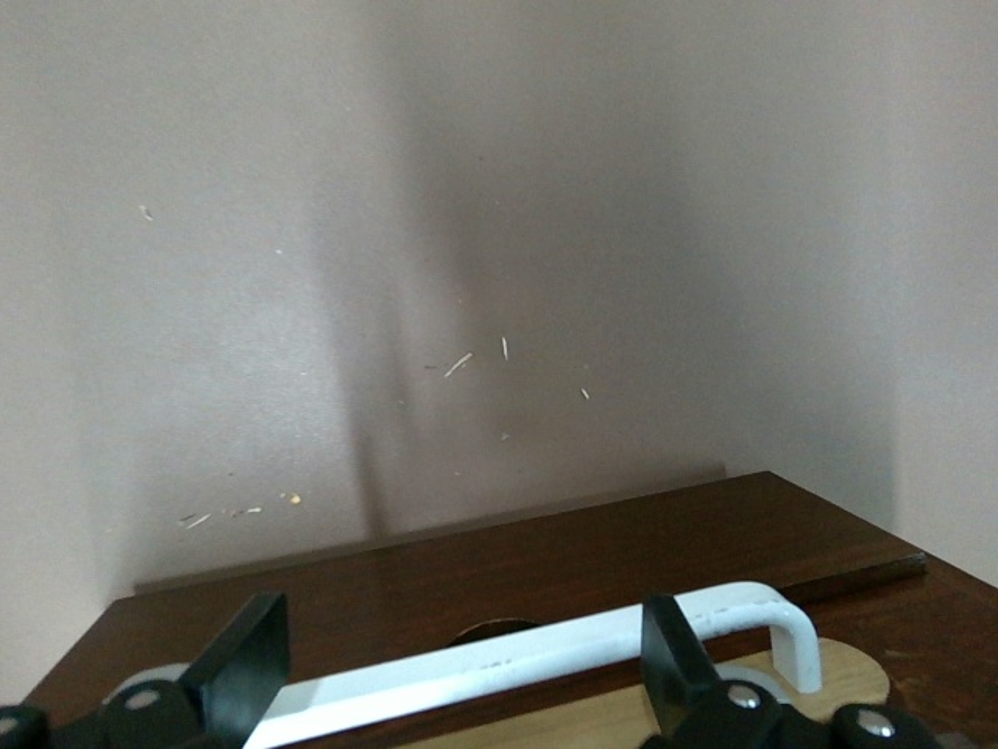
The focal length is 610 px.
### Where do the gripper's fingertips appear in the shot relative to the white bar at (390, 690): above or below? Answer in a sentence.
The gripper's fingertips appear above the white bar at (390, 690) in the shot.

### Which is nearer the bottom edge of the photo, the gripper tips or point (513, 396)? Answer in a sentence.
The gripper tips are nearer the bottom of the photo than point (513, 396).

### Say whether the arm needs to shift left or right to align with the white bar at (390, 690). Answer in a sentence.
Relative to the end effector, the white bar at (390, 690) falls on the left.

